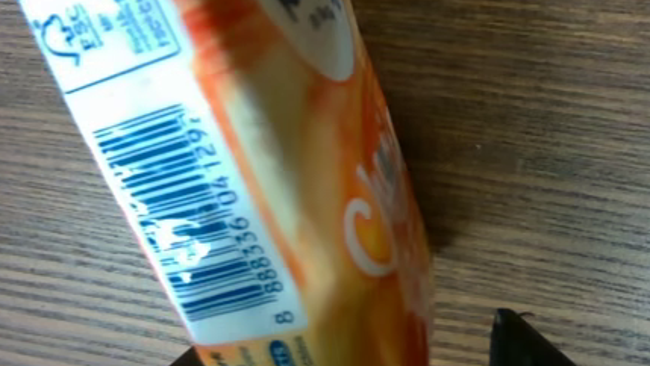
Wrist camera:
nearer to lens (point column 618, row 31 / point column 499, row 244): Point column 618, row 31.
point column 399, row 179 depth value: 0.092 meters.
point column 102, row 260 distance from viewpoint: 0.145 meters.
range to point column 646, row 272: 0.096 meters.
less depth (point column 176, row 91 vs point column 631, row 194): Point column 176, row 91.
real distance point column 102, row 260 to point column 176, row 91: 0.108 meters.
